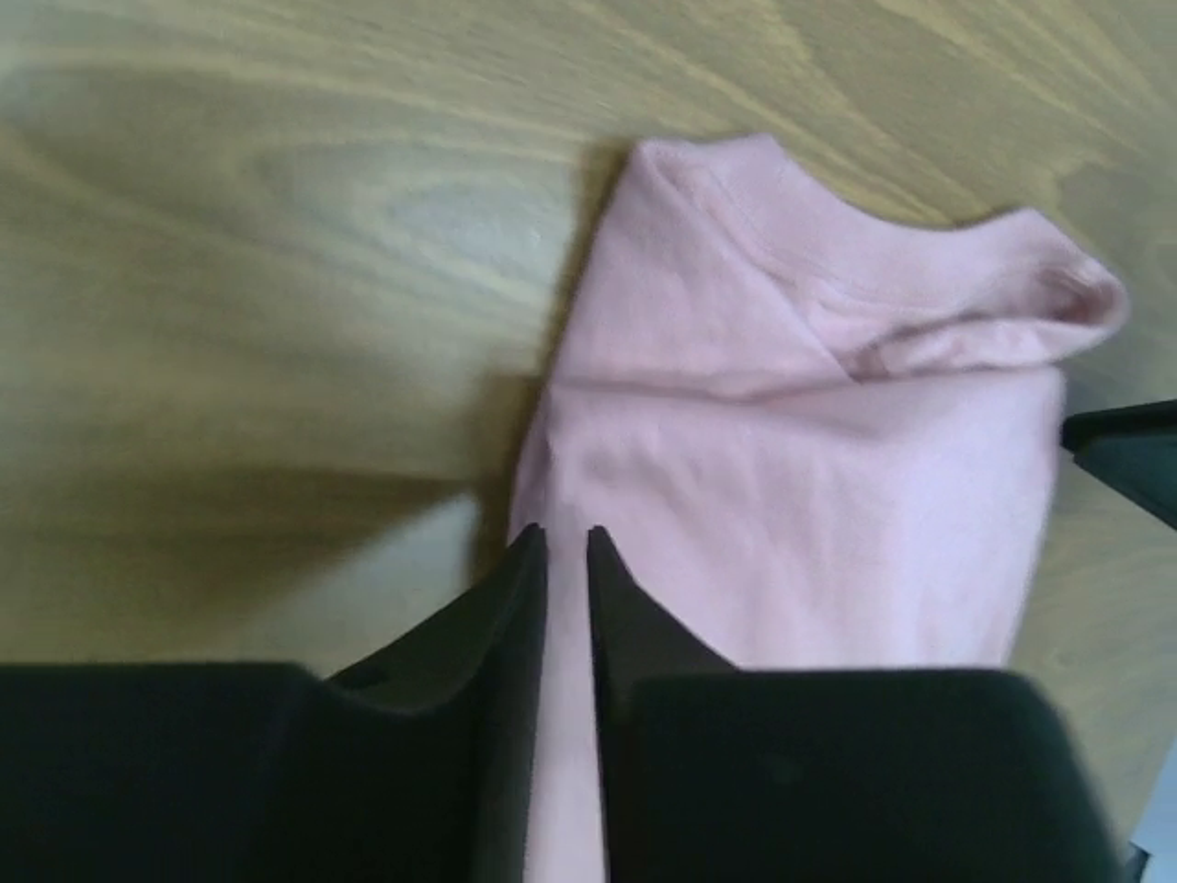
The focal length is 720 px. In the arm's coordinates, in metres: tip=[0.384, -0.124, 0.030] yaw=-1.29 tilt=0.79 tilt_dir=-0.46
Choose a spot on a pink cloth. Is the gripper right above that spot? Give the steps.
Pink cloth: at (802, 403)
Where the gripper would land: (544, 516)
Gap right in the picture ≈ 0.076 m
Gap up in the picture ≈ 0.014 m
Picture right, in the arm's axes = (cos(yaw), sin(yaw)) = (cos(-1.29), sin(-1.29)) = (0.277, -0.961)
Picture up, in the arm's axes = (-sin(yaw), cos(yaw)) = (0.961, 0.277)
Move = gap right × picture right + gap up × picture up = 0.076 × (0.277, -0.961) + 0.014 × (0.961, 0.277) = (0.035, -0.069) m
Goal = tip + move = (0.384, -0.124) + (0.035, -0.069) = (0.419, -0.193) m
Distance to move = √(0.035² + (-0.069)²) = 0.077 m
Lined up (within 0.02 m)? 0.077 ≥ 0.02, so no
